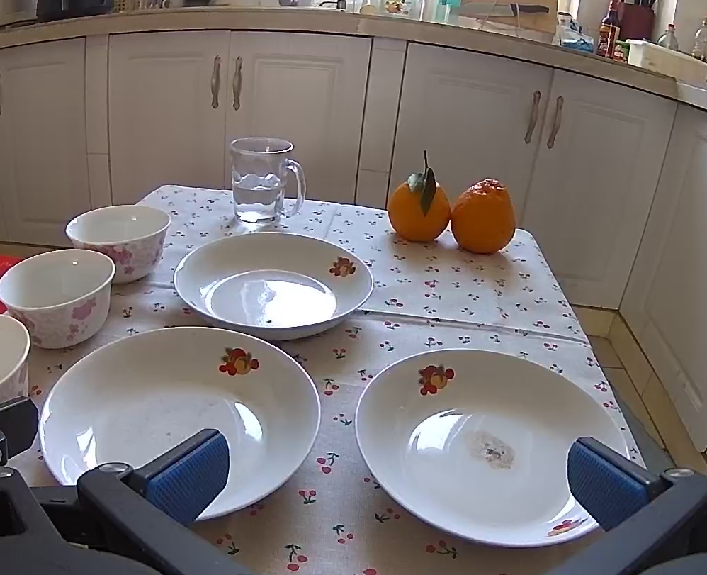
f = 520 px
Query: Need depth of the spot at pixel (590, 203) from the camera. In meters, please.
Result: About 1.361 m.
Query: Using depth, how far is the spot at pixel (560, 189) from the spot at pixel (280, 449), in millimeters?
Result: Close to 1259 mm.
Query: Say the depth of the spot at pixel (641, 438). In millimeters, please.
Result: It's roughly 1126 mm from the lens.
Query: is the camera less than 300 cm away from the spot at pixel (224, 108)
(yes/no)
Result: Yes.
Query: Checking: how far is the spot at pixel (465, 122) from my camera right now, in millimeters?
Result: It's about 1303 mm away.
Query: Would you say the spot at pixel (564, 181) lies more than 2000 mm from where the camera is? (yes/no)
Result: No.
